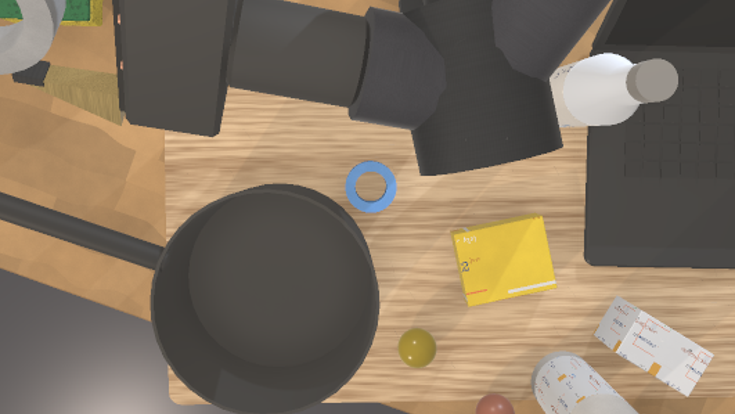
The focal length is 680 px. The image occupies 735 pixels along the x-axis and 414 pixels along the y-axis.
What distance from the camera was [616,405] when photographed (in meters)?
0.586

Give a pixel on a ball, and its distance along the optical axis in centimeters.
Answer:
[417, 348], 68.1 centimeters

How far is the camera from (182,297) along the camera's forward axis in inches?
26.74

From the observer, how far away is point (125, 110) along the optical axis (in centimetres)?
39.1

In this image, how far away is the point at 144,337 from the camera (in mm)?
1538

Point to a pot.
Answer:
(242, 292)

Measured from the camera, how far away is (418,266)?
2.336 feet

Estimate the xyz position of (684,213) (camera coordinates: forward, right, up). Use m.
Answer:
(0.699, 0.326, -0.006)

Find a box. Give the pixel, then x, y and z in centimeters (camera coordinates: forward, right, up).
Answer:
[652, 346], at (66.0, 27.3, -13.2)

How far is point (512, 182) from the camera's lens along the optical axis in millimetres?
704

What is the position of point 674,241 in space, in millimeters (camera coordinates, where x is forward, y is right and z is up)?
(702, 316, -34)

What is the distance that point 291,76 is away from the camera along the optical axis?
358 millimetres

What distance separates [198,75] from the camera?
14.21 inches
